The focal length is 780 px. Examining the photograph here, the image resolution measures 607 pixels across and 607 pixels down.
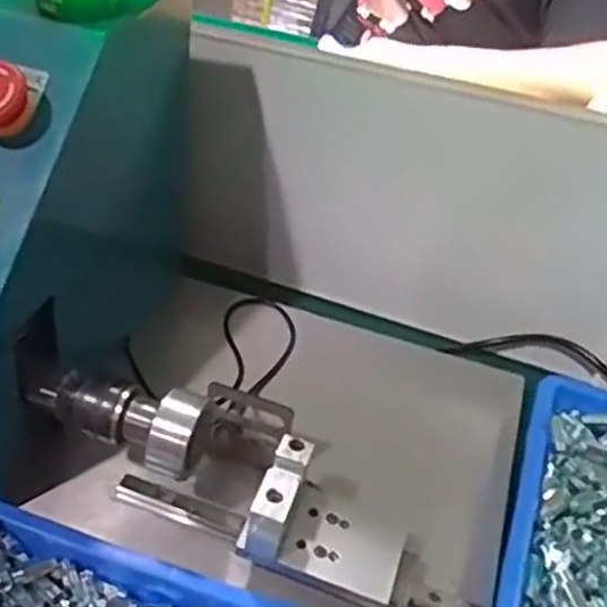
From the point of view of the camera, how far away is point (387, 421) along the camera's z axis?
602 mm

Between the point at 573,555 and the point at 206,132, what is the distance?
1.429 feet

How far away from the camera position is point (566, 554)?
0.502 metres

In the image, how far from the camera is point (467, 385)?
0.630m

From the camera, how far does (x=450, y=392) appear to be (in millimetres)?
623

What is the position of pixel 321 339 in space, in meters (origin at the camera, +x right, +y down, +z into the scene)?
(0.013, 0.031, 0.659)

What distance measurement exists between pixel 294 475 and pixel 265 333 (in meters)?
0.209

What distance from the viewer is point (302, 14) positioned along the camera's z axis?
2.387 metres

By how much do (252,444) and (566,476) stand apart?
0.685 feet

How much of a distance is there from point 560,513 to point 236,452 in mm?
213

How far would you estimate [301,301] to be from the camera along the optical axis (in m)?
0.741

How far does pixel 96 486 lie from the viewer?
0.533 m

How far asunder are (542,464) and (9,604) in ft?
1.171

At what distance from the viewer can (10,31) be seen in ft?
1.491

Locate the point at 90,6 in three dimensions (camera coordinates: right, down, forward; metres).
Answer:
(-0.129, -0.178, 0.466)

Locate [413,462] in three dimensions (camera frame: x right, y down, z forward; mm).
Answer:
(77, 116, 577)

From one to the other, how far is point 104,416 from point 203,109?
1.021 feet

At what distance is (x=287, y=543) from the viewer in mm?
462
